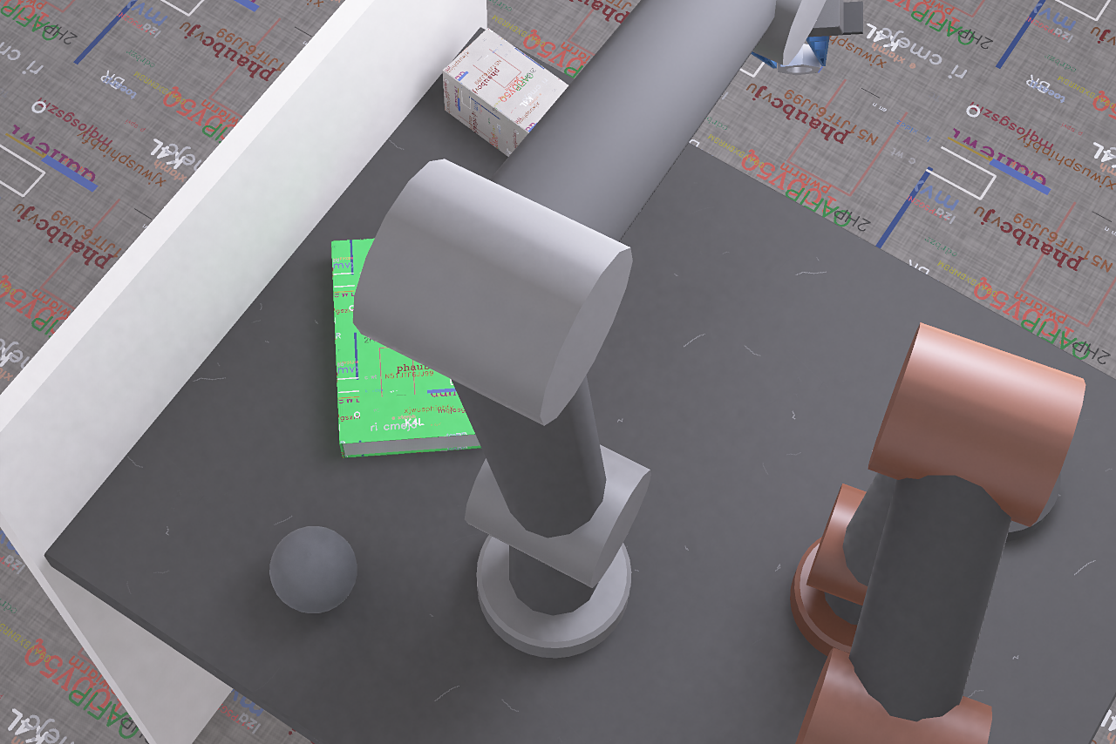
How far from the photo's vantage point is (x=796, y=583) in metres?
1.54

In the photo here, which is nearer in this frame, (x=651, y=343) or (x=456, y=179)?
(x=456, y=179)

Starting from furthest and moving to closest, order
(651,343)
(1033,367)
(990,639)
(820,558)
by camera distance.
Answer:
1. (651,343)
2. (990,639)
3. (820,558)
4. (1033,367)

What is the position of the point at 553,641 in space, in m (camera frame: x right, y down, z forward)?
(-0.004, 0.218, 1.514)

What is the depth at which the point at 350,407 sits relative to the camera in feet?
5.26

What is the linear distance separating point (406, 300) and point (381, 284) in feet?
0.05

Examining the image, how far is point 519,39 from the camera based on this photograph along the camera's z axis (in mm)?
2668

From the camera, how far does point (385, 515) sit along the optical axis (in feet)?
5.23

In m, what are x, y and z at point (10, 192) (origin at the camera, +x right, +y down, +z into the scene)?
(-0.744, -0.243, 2.540)

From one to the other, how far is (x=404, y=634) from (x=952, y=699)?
25.20 inches

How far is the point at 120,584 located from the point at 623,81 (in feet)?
2.44

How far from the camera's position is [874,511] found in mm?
1231

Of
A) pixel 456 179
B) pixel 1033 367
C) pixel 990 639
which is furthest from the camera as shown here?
pixel 990 639

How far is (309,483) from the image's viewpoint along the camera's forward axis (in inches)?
63.26

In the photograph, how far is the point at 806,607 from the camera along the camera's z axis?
1.53 metres

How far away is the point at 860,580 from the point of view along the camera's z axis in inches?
56.02

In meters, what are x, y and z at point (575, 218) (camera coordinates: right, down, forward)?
(0.009, -0.077, 0.941)

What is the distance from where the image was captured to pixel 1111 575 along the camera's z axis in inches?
62.44

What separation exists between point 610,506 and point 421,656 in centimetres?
28.9

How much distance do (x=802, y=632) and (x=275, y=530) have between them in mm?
451

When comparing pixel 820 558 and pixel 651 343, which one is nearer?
pixel 820 558

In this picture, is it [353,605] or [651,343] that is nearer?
[353,605]

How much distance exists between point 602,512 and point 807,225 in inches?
19.67
